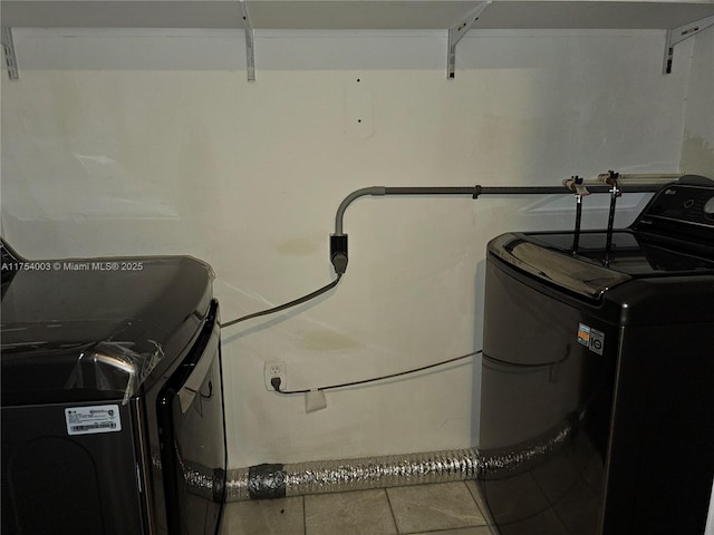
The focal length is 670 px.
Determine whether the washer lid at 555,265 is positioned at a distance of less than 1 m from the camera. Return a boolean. False
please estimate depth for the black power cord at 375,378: 2.42 m.
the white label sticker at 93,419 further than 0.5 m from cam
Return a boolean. True
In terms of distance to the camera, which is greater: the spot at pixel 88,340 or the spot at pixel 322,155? The spot at pixel 322,155.
